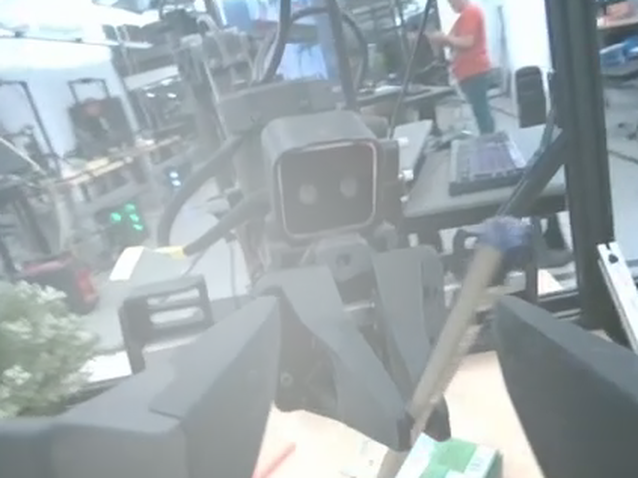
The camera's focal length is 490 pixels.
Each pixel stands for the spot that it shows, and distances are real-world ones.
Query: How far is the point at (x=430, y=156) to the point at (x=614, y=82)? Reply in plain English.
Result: Best guess: 4.59 m.
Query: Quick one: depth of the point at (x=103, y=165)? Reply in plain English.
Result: That's 4.87 m.
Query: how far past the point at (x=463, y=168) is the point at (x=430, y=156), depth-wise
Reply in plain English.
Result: The gap is 0.26 m.
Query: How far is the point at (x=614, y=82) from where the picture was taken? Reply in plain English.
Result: Depth: 4.74 m.
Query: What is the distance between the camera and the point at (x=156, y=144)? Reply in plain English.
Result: About 5.38 m from the camera.
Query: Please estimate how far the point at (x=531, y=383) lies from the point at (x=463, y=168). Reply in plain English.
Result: About 0.99 m apart.
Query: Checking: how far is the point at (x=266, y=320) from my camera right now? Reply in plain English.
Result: 0.10 m, roughly.
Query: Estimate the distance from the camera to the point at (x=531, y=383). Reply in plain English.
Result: The camera is 0.09 m from the point at (x=531, y=383).
